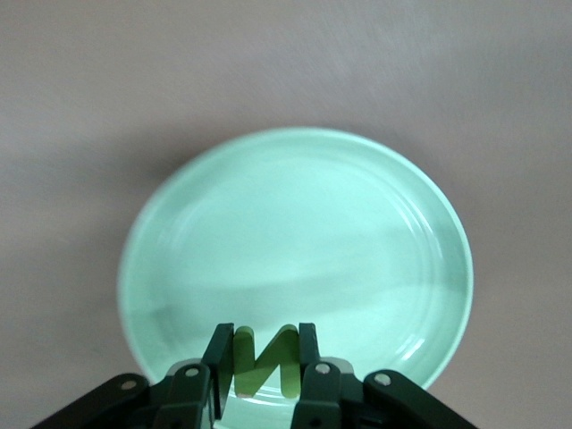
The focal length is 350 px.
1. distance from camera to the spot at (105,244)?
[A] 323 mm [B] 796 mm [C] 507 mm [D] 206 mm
D
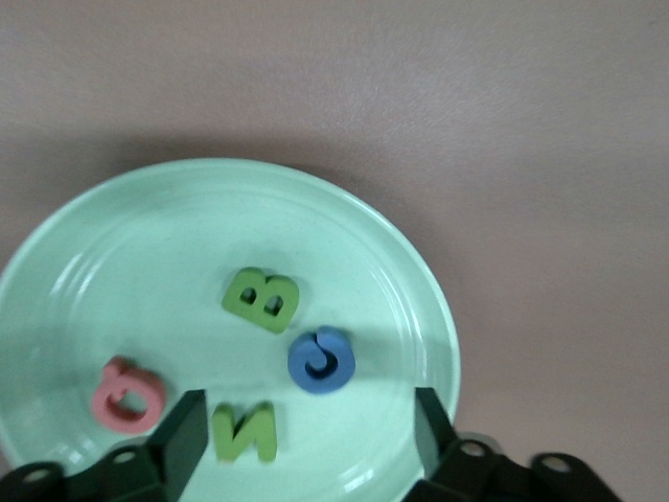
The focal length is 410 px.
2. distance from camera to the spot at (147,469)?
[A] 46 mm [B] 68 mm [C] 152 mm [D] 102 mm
D
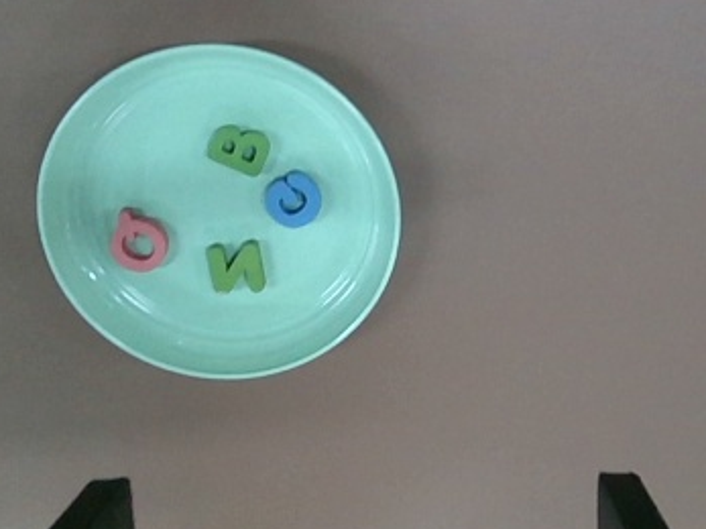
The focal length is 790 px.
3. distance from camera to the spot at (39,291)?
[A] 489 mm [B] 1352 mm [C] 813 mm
A
